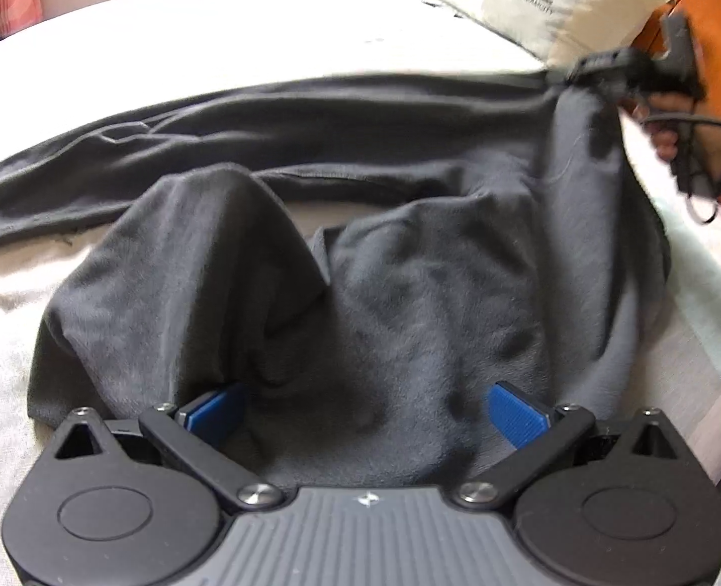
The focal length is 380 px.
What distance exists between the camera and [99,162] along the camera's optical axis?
0.220 meters

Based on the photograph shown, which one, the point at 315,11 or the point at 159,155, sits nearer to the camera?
the point at 159,155

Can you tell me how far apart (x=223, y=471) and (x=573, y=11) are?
3.030 ft

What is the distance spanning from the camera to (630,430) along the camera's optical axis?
0.238 ft

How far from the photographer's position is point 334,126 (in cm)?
26.8

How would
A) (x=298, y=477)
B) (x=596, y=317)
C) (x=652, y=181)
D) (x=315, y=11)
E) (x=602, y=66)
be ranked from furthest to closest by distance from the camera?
(x=315, y=11), (x=652, y=181), (x=602, y=66), (x=596, y=317), (x=298, y=477)

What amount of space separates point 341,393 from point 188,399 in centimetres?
7.0

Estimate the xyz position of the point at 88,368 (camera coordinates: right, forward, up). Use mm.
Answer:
(-112, 122, -31)

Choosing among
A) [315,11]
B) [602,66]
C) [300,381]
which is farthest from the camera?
[315,11]

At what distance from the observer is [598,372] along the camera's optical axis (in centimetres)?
19.7

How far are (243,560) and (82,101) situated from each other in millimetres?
476

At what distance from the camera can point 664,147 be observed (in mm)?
253

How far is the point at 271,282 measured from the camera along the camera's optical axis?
0.166 m

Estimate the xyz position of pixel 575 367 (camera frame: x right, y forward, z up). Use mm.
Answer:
(132, 200, -46)

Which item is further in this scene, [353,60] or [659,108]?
[353,60]

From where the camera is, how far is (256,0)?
25.07 inches

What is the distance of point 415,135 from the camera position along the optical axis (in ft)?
0.904

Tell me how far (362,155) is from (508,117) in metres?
0.146

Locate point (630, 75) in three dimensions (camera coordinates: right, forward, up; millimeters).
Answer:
(245, 231, 200)

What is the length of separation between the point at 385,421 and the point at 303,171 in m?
0.169

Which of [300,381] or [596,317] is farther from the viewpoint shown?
[596,317]

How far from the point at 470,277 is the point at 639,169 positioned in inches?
17.62

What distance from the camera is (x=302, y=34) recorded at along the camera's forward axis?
0.472m
